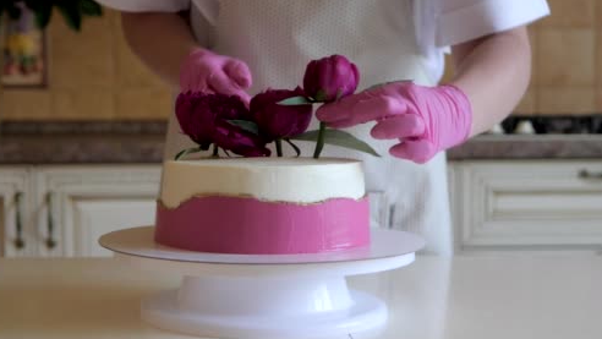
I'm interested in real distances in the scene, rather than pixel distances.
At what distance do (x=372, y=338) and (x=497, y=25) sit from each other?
544 millimetres

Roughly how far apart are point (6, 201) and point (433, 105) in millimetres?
1253

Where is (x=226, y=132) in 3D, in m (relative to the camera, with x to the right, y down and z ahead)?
(-0.05, -0.03, 0.73)

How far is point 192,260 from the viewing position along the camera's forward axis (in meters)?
0.66

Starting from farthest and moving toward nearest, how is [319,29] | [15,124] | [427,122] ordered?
[15,124] > [319,29] > [427,122]

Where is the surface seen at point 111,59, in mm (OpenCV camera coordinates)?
(-448, -261, 2394)

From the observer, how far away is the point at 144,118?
2.41 meters

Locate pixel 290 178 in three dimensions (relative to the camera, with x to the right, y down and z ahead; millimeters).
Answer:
(-7, 6, 701)

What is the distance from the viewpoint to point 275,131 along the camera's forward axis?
72cm

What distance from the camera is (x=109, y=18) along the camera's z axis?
2.38 m

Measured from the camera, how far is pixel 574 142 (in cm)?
197

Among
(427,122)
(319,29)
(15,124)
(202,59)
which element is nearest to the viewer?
(427,122)

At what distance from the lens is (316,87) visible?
0.72 meters

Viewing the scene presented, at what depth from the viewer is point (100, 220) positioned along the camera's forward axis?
1.91 m

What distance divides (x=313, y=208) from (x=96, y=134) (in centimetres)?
173

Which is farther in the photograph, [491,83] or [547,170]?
[547,170]

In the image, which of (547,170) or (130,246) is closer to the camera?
(130,246)

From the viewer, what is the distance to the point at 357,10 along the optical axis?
121 centimetres

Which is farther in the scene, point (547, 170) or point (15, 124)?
point (15, 124)

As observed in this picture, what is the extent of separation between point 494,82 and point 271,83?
12.0 inches

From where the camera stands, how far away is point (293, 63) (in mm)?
1219

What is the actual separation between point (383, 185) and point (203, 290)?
553 mm

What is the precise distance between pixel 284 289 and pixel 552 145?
1357mm
